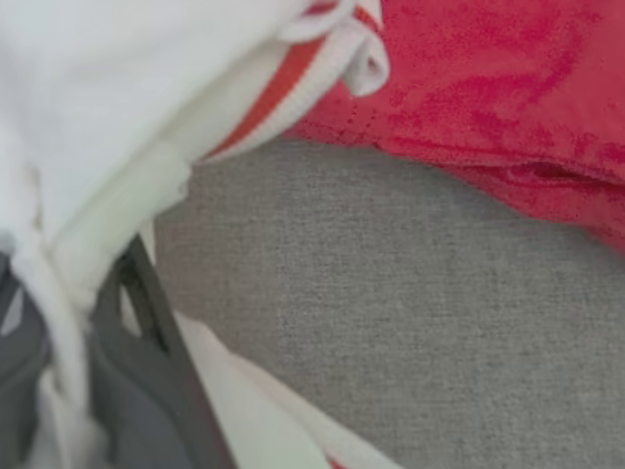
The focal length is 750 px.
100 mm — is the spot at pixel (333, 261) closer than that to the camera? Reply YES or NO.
NO
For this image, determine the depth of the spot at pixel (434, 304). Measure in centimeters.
22.7 cm
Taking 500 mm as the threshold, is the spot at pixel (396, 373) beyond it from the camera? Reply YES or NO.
NO
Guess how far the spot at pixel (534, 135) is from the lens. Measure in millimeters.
200 mm
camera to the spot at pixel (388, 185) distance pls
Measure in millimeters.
230 mm
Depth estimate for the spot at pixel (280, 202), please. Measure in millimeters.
220 mm
